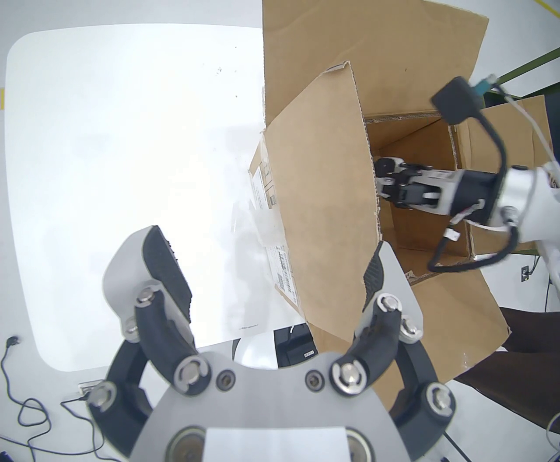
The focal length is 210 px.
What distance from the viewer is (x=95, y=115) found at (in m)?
0.33

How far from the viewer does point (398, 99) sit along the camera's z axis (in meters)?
0.26

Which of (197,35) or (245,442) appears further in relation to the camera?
(197,35)

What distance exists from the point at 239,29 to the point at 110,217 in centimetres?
42.9

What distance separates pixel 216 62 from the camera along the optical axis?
37.8 centimetres

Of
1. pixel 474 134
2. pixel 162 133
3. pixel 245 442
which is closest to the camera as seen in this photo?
pixel 245 442

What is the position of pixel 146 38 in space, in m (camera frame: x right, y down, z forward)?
(-0.228, -0.353, 0.348)

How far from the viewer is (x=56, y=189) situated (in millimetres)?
322

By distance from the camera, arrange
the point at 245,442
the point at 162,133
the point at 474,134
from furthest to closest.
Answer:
the point at 162,133
the point at 474,134
the point at 245,442

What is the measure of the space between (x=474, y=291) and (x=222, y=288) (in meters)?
0.41

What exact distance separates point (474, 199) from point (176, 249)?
42.2 centimetres

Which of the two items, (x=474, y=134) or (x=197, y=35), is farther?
(x=197, y=35)

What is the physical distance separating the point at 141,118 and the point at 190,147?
9.4 cm

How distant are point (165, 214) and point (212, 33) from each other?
13.96 inches

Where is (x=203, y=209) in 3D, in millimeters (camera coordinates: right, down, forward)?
(-125, -46, 380)

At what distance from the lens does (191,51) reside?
367 millimetres

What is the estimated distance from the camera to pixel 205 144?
378 millimetres

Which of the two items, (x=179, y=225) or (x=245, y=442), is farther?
(x=179, y=225)

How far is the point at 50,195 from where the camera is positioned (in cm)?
32.0

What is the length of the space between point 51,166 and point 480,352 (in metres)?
0.70

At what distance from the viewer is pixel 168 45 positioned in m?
0.36

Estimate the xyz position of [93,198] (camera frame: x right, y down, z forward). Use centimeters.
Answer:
(-29.9, -6.0, 33.7)

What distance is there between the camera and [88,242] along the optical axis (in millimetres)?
336
